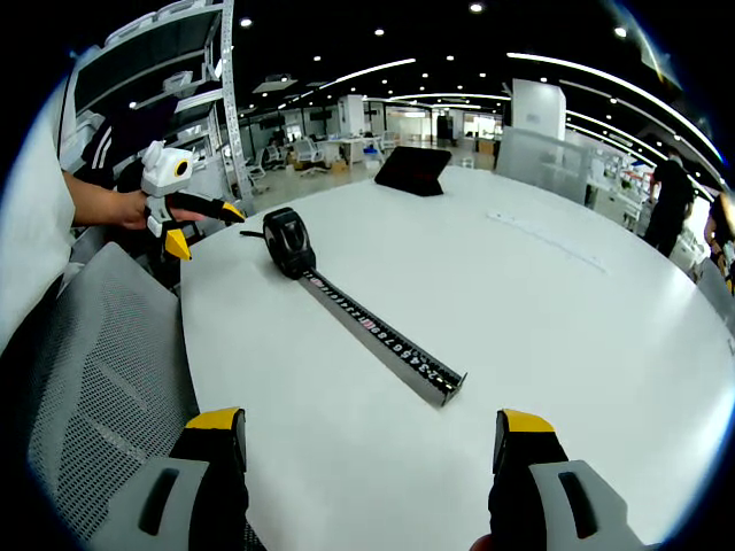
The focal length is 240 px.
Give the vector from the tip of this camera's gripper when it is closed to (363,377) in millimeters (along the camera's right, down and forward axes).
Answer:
(-11, 10, 68)

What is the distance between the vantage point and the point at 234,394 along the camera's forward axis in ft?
0.583

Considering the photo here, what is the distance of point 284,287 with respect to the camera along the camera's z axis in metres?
0.304

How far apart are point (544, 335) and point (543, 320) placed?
23 millimetres

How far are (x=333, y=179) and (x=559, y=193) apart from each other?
130.83 inches

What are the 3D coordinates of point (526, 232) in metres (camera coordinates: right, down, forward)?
(0.295, -0.112, 0.386)

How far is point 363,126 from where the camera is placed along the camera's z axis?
15.205ft

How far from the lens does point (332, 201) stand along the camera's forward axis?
0.560m

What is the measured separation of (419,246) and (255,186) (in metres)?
4.343

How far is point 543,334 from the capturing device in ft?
0.669

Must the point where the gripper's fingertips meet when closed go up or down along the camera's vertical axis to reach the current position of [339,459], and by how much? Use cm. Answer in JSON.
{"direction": "down", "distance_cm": 5.3}

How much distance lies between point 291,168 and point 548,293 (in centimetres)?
503.2

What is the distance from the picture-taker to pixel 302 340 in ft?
0.760

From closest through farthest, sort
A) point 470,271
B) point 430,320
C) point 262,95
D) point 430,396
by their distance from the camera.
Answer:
point 430,396
point 430,320
point 470,271
point 262,95

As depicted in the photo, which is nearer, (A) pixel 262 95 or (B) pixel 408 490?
(B) pixel 408 490

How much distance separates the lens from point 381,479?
12.3cm

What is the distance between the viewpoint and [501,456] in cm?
7.2

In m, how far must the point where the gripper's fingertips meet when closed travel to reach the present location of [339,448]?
0.057

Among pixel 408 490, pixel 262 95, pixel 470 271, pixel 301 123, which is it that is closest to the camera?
pixel 408 490

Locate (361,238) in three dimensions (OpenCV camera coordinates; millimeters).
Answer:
(-17, -86, 389)

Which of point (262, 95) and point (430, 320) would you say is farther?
point (262, 95)

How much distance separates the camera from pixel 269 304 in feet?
0.914

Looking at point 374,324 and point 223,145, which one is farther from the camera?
point 223,145

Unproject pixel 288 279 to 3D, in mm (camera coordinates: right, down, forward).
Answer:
(-113, -16, 318)

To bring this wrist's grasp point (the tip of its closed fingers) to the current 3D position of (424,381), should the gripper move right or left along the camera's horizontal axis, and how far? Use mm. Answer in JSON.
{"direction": "right", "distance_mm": 36}

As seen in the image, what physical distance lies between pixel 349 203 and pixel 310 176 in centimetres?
387.7

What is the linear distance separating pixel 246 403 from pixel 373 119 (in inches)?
244.67
